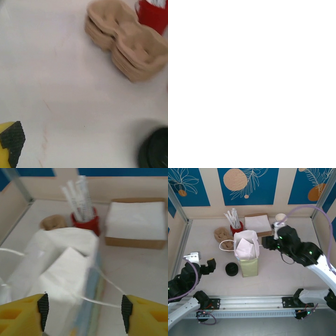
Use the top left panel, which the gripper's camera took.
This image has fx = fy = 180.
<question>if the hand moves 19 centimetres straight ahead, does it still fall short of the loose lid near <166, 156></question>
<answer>No.</answer>
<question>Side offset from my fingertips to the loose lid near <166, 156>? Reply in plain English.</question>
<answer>The lateral shift required before the jaws line up with the loose lid near <166, 156> is 88 millimetres right.</answer>
